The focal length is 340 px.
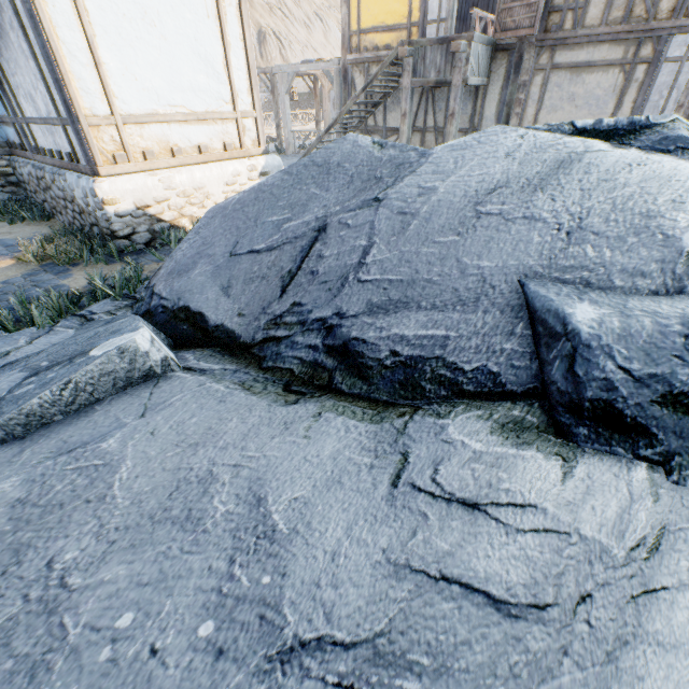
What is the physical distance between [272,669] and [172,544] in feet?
2.18

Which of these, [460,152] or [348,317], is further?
[460,152]

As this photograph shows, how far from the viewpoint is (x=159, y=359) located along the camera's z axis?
2.39m

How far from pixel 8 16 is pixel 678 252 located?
25.4 ft

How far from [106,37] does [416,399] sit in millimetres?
5970

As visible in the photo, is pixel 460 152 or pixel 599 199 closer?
pixel 599 199

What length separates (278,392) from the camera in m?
2.34

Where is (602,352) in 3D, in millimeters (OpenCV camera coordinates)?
(1352, 42, 1807)

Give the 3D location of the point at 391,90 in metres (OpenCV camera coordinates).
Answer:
(1.50, -8.10, 11.00)

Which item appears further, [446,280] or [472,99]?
[472,99]

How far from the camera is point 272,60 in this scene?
215 feet

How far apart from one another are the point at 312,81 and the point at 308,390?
18163 millimetres

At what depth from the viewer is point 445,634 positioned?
133cm

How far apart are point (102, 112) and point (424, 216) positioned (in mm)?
4940

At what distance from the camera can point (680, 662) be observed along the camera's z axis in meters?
1.29

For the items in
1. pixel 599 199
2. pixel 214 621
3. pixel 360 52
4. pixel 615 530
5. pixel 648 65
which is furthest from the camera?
pixel 360 52

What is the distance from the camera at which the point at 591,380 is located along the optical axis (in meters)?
1.85

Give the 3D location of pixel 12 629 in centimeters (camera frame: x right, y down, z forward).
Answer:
(-129, 111, 134)

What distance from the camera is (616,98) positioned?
841cm

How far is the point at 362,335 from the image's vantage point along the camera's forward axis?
7.61 ft

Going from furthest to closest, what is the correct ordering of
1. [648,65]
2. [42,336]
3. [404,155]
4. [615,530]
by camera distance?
[648,65] > [42,336] > [404,155] > [615,530]

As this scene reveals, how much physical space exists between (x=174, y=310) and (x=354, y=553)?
2.38 meters

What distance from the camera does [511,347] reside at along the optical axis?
212cm
